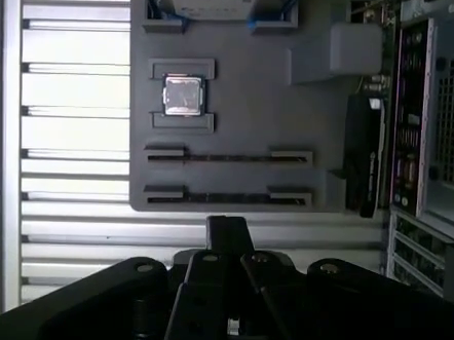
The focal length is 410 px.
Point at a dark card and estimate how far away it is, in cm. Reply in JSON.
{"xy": [365, 155], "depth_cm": 30.0}
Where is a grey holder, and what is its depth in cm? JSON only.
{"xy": [260, 74], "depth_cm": 36.1}
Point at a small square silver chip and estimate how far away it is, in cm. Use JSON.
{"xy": [184, 95], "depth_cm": 35.0}
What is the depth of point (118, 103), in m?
0.37
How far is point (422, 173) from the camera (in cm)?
31.4
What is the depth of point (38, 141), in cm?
37.1
